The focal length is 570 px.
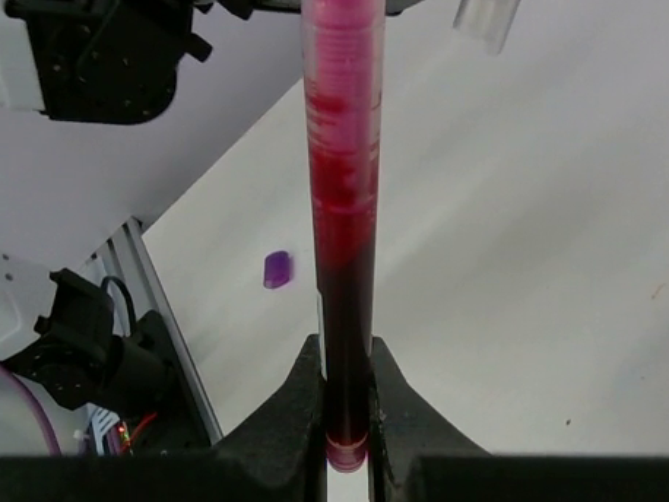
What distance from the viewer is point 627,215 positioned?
0.374 m

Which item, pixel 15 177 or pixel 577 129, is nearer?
pixel 577 129

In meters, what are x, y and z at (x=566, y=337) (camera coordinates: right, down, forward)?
(0.146, 0.055, 0.352)

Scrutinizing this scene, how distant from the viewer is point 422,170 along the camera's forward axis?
1.678 feet

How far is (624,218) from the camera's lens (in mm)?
374

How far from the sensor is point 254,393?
47.8cm

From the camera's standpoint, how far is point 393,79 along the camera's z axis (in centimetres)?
61.7

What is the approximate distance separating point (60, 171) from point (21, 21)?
50.1cm

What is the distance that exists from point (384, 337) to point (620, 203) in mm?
192

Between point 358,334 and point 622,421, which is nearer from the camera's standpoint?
point 358,334

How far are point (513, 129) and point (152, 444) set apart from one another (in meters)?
0.412

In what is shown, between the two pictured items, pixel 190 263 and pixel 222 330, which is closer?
pixel 222 330

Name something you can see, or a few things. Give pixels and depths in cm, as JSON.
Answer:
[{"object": "pink-red pen", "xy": [338, 140], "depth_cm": 7.4}]

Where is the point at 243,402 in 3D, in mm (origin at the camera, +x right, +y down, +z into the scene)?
(-77, 128, 480)

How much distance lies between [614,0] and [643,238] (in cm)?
25.4

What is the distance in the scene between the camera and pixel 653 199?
36.9 cm

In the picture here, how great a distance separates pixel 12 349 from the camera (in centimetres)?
42.1

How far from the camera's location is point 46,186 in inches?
28.40
